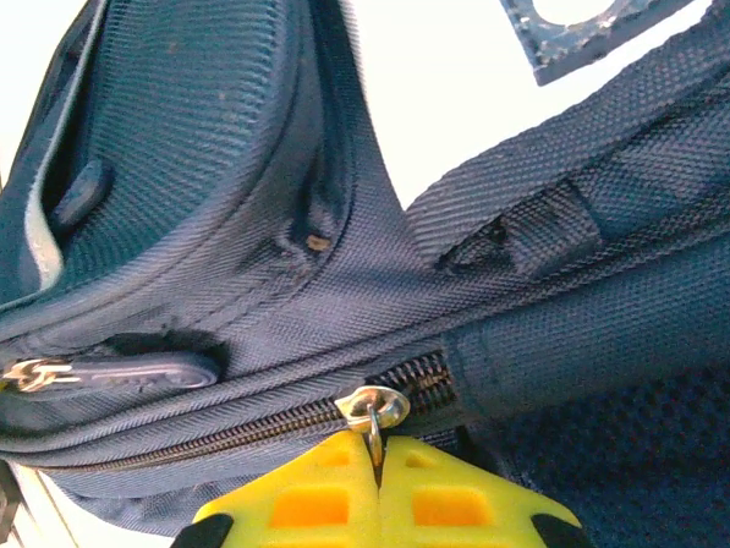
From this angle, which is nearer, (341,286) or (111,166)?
(341,286)

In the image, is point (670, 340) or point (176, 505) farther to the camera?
point (176, 505)

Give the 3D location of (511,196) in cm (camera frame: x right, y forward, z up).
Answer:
(2.4, 7.7, 1.3)

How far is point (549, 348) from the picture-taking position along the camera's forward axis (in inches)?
3.23

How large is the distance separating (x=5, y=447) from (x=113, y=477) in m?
0.042

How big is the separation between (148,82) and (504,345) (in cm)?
10.9

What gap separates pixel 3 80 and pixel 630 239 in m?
0.593

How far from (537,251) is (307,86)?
5.2 centimetres

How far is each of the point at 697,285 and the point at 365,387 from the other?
0.192 feet

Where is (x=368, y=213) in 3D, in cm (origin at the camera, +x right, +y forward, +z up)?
(0.1, 9.3, 1.2)

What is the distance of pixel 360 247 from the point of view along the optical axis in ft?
0.308

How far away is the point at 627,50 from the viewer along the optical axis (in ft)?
0.232

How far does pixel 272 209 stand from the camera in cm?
8.9

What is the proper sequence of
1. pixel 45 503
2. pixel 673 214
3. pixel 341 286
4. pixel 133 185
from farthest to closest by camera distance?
pixel 45 503, pixel 133 185, pixel 341 286, pixel 673 214

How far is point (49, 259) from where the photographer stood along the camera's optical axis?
0.136m

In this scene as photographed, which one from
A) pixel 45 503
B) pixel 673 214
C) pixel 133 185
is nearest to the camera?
pixel 673 214

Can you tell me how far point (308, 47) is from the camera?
92mm

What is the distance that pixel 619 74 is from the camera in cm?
7.1

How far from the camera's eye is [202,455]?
4.59 inches

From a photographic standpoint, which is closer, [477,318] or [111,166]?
[477,318]

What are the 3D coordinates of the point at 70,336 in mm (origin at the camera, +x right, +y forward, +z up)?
(-64, 105, -14)

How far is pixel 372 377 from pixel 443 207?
0.036m

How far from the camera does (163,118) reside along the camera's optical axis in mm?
115
